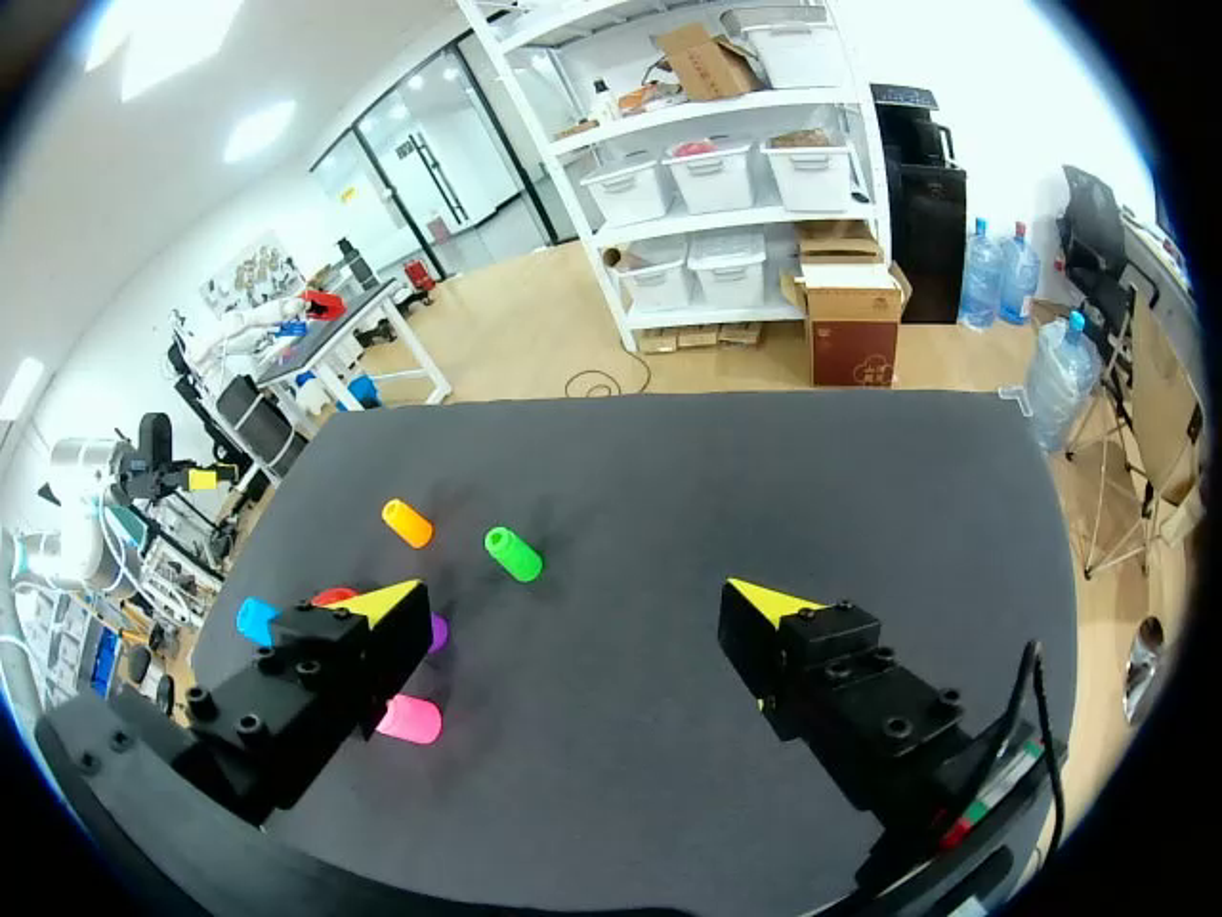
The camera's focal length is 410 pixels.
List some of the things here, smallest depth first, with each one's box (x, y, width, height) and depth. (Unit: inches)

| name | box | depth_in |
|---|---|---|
| orange cup | [382, 499, 51, 49] | 15.2 |
| white plastic storage bin | [762, 143, 90, 69] | 37.3 |
| white metal shelf | [592, 187, 282, 59] | 44.3 |
| white plastic storage bin | [663, 138, 91, 76] | 44.7 |
| brown cardboard box | [806, 266, 105, 122] | 44.7 |
| brown cardboard box | [796, 220, 86, 44] | 45.6 |
| white plastic storage bin | [580, 151, 94, 74] | 51.5 |
| white plastic storage bin | [687, 231, 79, 78] | 54.6 |
| white metal shelf | [626, 264, 178, 67] | 56.2 |
| white plastic storage bin | [615, 237, 78, 74] | 60.7 |
| brown cardboard box | [718, 323, 44, 23] | 61.9 |
| brown cardboard box | [678, 325, 40, 23] | 64.6 |
| brown cardboard box | [636, 329, 42, 24] | 69.7 |

